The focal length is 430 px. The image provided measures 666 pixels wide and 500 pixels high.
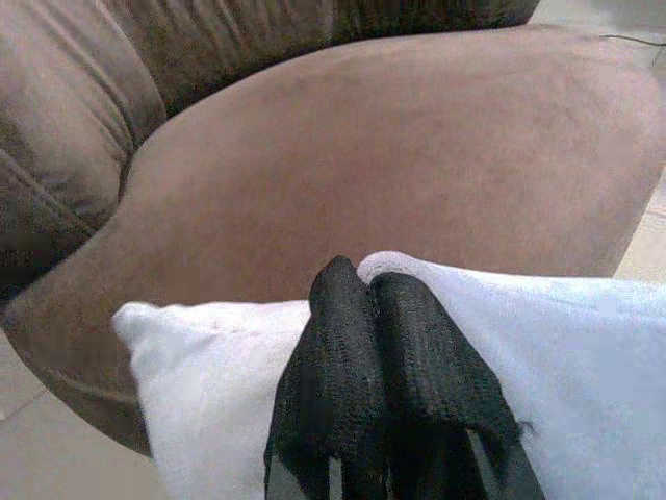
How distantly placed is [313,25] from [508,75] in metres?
0.348

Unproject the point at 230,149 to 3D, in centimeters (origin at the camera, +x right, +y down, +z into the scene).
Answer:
(-10.3, -9.7, 41.7)

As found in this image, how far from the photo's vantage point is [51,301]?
1.102 ft

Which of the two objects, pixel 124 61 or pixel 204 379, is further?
pixel 124 61

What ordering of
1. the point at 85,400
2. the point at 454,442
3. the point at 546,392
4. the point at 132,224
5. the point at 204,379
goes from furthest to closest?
the point at 132,224
the point at 85,400
the point at 204,379
the point at 546,392
the point at 454,442

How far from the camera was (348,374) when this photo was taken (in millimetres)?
61

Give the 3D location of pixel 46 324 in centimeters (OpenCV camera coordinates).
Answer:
(-22.4, 5.8, 32.9)

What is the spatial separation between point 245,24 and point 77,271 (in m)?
0.426

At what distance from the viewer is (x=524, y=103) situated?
39.6 centimetres

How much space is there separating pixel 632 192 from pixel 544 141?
0.291ft

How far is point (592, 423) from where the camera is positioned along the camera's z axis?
8.2 cm

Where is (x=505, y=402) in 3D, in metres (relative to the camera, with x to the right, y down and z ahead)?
(0.025, 0.023, 0.063)

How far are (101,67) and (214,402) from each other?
47.0cm

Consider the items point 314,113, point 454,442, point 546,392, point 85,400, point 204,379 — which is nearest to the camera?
point 454,442

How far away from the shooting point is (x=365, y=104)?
1.385 ft

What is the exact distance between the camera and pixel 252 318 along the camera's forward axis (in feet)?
0.499

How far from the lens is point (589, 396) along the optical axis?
3.33 inches

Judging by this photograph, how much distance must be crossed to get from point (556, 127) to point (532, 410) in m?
0.360

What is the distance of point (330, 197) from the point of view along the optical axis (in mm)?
329

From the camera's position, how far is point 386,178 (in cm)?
33.3

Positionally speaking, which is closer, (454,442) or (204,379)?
(454,442)

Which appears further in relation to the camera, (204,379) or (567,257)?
(567,257)

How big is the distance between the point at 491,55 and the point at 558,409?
0.500m
